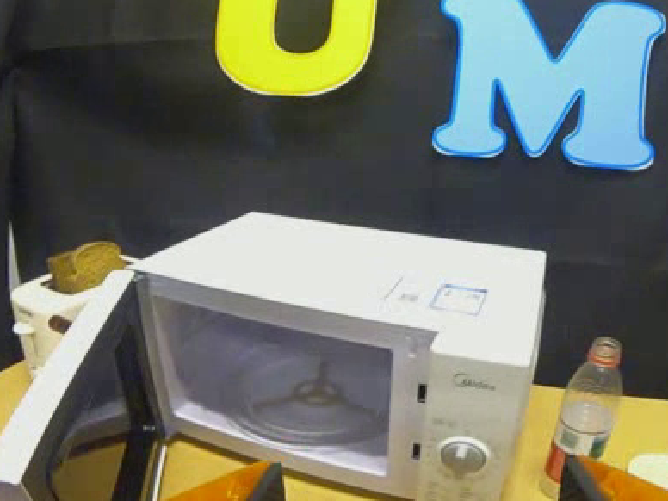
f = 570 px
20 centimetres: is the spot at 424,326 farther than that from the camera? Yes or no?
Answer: Yes
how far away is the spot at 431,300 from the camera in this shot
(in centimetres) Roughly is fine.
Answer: 49 centimetres from the camera.
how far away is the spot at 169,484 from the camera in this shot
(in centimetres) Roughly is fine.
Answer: 52 centimetres or so.
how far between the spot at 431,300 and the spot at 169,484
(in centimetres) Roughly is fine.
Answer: It comes to 36 centimetres.
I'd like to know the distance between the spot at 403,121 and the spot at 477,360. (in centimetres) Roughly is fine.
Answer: ~54 centimetres
